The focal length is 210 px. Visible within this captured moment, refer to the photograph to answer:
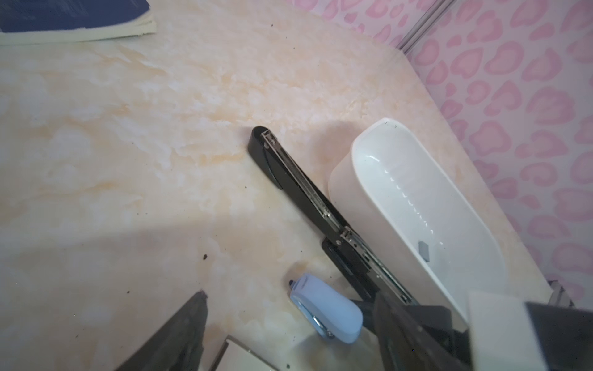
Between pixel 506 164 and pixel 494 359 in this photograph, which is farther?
pixel 506 164

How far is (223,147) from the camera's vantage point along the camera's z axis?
0.744 ft

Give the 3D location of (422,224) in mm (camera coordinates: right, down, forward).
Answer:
(212, 58, 330)

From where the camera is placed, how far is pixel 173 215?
17.7 centimetres

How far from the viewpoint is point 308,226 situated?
0.234m

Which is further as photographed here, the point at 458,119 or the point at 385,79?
the point at 458,119

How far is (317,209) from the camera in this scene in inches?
8.48

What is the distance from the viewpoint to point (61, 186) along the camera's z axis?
15.1 cm

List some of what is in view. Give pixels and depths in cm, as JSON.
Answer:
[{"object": "long black stapler", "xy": [301, 186], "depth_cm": 21.8}, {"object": "small blue stapler", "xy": [327, 308], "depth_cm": 16.7}]

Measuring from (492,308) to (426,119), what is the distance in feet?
1.813

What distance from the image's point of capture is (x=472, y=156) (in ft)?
1.973

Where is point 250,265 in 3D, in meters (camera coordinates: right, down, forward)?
(-0.035, 0.068, 0.189)

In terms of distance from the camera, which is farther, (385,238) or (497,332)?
(385,238)

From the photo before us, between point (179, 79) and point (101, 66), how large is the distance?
68 mm

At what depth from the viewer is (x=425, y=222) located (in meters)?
0.330

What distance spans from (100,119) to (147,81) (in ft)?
0.201

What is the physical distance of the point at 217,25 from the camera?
306 millimetres

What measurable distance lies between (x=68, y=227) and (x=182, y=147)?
99 mm
